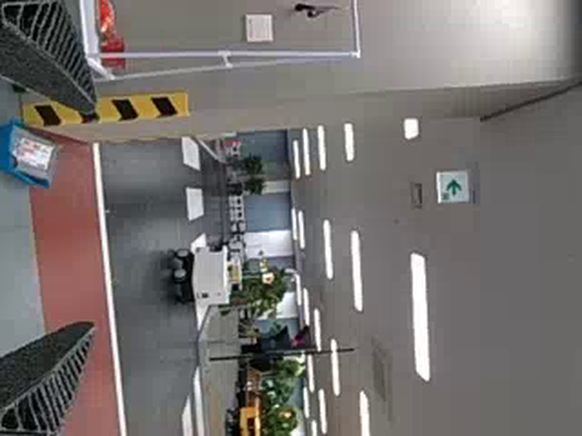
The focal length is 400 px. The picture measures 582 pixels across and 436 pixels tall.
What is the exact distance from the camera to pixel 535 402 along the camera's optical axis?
2.573 m

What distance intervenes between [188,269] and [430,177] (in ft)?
10.307

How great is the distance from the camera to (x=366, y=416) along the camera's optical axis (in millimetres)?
6647

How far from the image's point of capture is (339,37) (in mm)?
1884

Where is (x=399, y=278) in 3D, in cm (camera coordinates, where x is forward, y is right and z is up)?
(477.4, 126.0, -71.8)

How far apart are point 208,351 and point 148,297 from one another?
342.3cm

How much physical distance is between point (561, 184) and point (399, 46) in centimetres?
116.7

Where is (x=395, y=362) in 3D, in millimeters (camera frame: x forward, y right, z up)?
(5145, 1316, -1842)

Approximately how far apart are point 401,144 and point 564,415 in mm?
2833

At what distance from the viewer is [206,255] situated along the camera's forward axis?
5.158 meters

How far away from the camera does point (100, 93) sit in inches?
70.57

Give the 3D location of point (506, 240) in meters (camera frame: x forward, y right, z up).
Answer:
(2.735, 1.418, -0.150)

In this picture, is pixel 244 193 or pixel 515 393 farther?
pixel 244 193

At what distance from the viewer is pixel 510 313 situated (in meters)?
2.755

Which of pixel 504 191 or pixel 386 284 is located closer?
pixel 504 191

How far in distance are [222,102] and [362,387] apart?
6.163m

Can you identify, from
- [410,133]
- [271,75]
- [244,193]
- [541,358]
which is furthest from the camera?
[244,193]

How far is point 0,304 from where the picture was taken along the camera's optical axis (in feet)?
5.024

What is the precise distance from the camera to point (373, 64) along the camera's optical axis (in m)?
1.909

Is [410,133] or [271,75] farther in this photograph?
[410,133]

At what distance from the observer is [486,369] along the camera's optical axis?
308.5cm

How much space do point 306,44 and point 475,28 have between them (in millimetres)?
805

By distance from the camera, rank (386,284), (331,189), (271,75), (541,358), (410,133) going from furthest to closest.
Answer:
(331,189)
(386,284)
(410,133)
(541,358)
(271,75)
